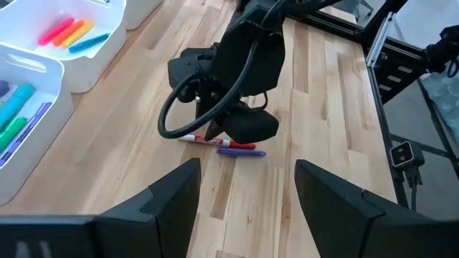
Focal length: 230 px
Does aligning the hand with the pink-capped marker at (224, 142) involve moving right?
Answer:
Nope.
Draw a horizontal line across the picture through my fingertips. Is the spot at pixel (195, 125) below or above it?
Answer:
In the picture, the spot at pixel (195, 125) is above the fingertips.
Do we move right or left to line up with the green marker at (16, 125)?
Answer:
Left for the green marker at (16, 125).
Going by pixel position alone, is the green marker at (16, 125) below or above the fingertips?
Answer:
In the 2D image, the green marker at (16, 125) is above the fingertips.
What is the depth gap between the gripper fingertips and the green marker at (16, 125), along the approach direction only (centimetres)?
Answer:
20.4 centimetres or so.
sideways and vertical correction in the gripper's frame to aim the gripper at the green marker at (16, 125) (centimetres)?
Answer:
To line the gripper up with the green marker at (16, 125) in its own frame, it should move 30.7 centimetres to the left and 4.6 centimetres down.
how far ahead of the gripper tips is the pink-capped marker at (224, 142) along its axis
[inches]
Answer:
Approx. 10.8 inches.
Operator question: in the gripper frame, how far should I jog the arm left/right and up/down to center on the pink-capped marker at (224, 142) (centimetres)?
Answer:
Shift 2.3 centimetres to the left and 10.1 centimetres down.
